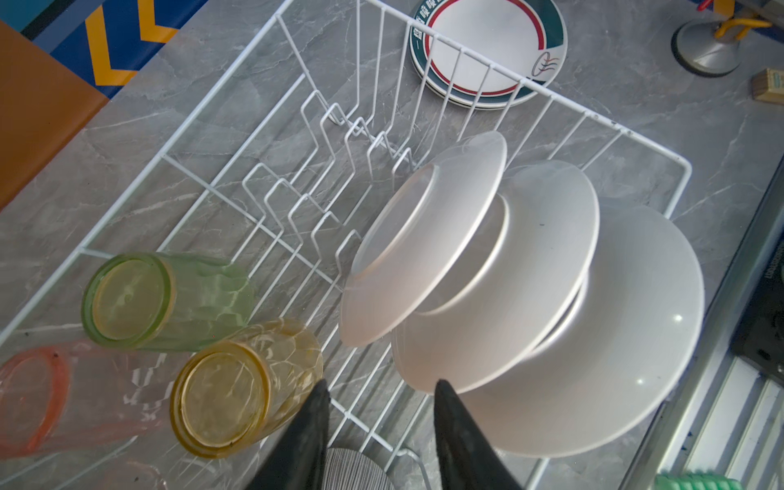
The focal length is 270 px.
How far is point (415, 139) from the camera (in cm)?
32.7
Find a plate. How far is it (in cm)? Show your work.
Location: (575, 395)
Edges: (522, 454), (680, 231)
Span in the image = √((680 − 522)² + (454 − 231)²) = 273 px
True span ≈ 13.1 cm
Depth = focal length × true span / span in the image = 270 × 13.1 / 273 = 13.0 cm
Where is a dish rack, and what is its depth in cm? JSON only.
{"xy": [344, 135], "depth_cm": 33.5}
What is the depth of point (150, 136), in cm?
35.1
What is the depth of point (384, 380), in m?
0.274
